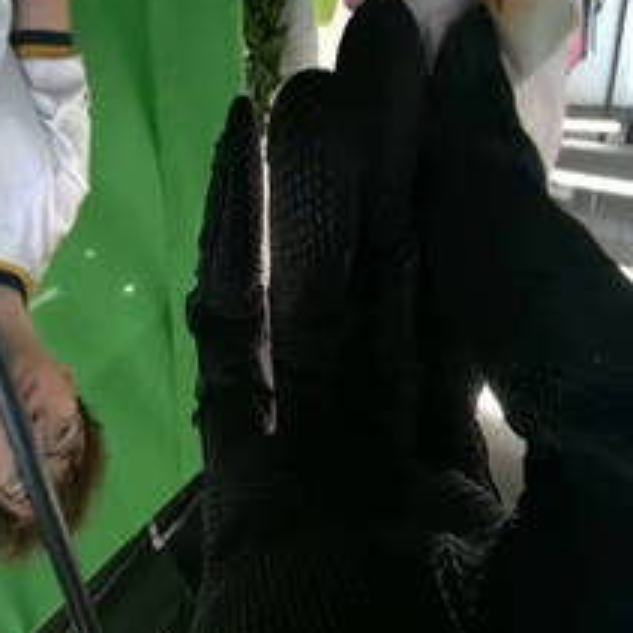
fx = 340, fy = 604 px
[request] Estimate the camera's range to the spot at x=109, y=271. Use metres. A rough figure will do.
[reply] Depth: 1.12 m.
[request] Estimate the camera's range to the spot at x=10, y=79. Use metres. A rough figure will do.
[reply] Depth: 0.59 m.
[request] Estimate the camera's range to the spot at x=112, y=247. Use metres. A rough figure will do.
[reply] Depth: 1.11 m.
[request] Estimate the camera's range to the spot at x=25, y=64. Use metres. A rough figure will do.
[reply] Depth: 0.61 m.
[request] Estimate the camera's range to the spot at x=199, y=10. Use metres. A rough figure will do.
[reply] Depth: 1.12 m.
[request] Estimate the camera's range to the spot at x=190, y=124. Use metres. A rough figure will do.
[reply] Depth: 1.17 m.
